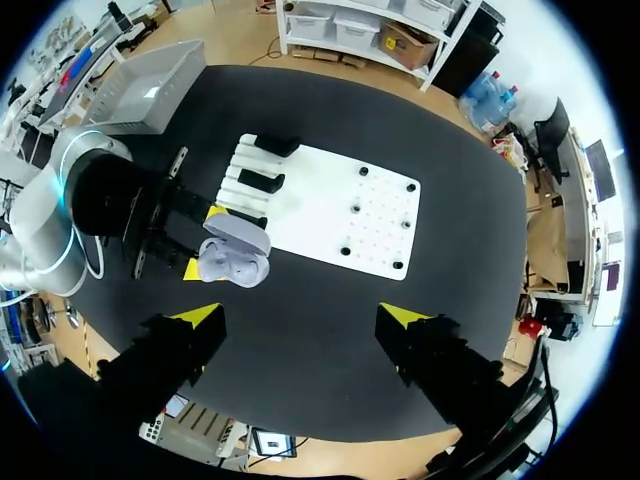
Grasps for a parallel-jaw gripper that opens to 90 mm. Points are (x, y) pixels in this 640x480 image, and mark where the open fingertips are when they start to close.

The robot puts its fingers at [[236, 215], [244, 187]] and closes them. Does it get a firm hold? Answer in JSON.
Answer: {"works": false, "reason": "finger_hits_object"}

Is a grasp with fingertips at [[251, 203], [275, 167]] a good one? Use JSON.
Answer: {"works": true}

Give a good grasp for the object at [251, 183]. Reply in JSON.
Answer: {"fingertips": [[258, 198], [267, 171]]}

